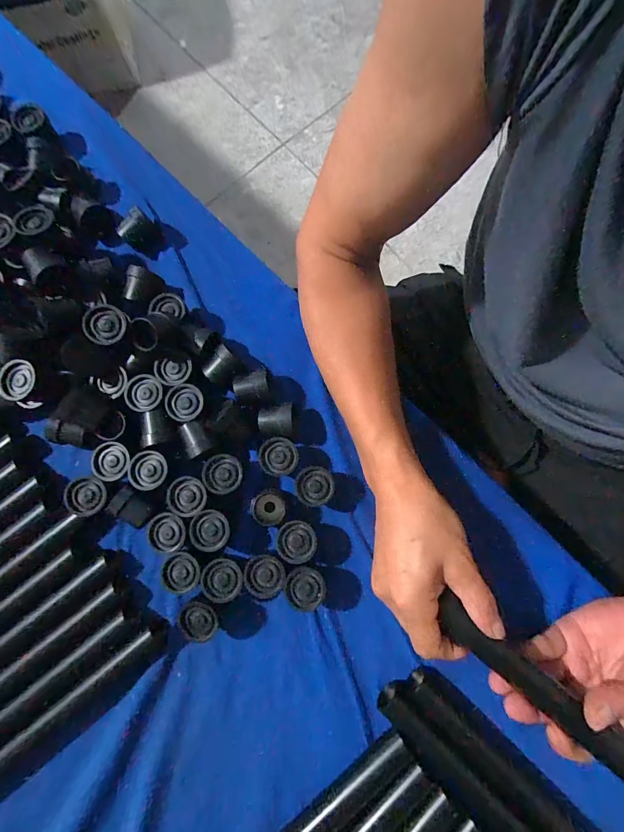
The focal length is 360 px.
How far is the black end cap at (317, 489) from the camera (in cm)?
33.6
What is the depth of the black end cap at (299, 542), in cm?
32.9
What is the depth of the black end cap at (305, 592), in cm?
32.2
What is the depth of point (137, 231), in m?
0.358
